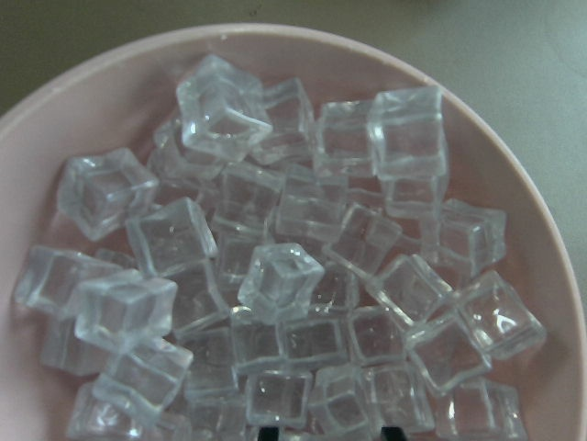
Query: Scanning sideways across the image, starting from which edge, right or left, would the ice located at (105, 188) turn up later?
Result: Right
Query: If the ice were dragged vertically to the bottom of the photo, would the bottom-left quarter contain it?
Result: Yes
Query: To push the pink bowl located at (106, 105) off the nearer of the photo's left and right edges, which side of it do I poke, right or left?
Result: Right
